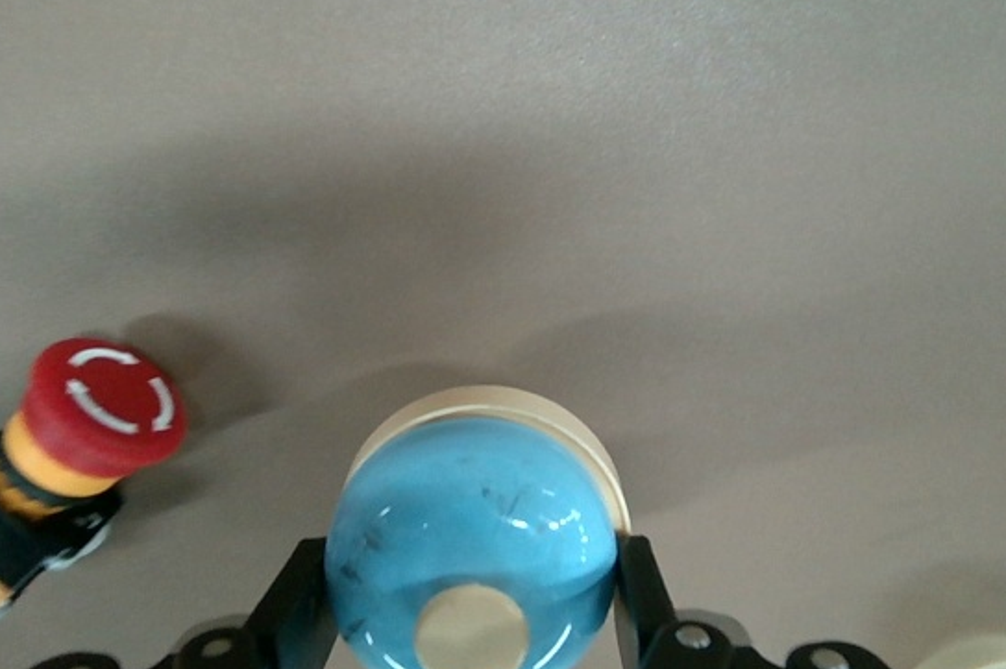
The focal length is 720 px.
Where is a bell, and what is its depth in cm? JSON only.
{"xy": [472, 573], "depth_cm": 12.3}
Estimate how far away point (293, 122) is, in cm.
17.9
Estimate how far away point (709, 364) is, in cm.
20.3
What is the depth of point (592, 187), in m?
0.188
